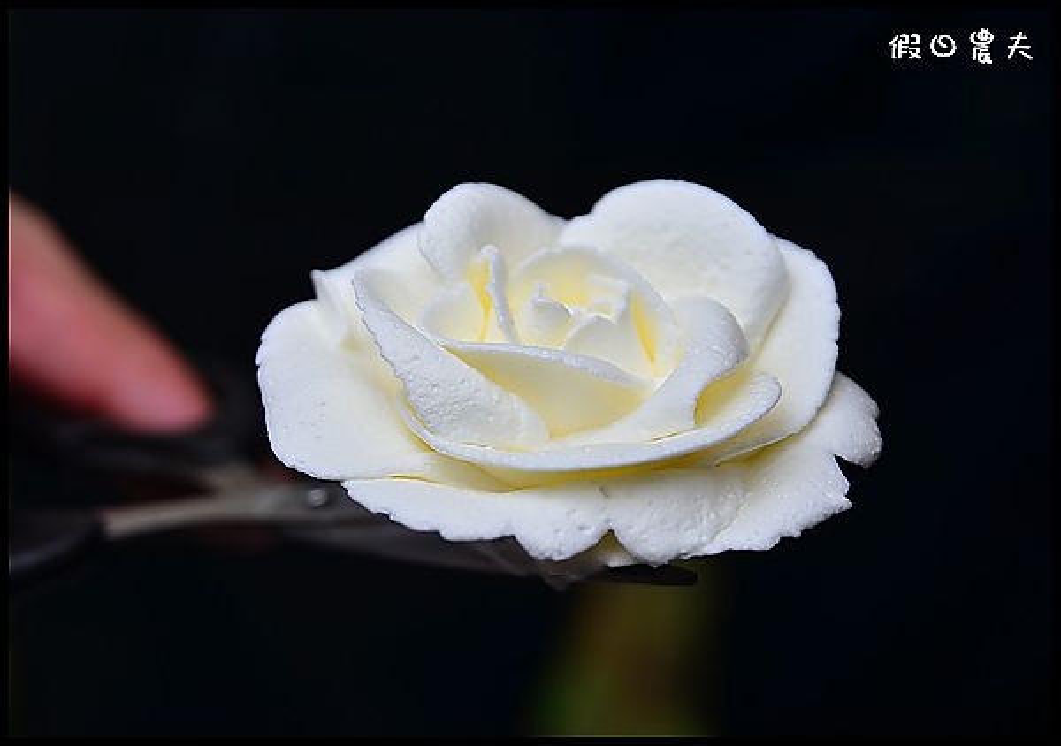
sensor-to-white rose at (x=575, y=377) distance (centimeters):
14.0
est. length of the white rose at (x=575, y=377) (centimeters):
4.9
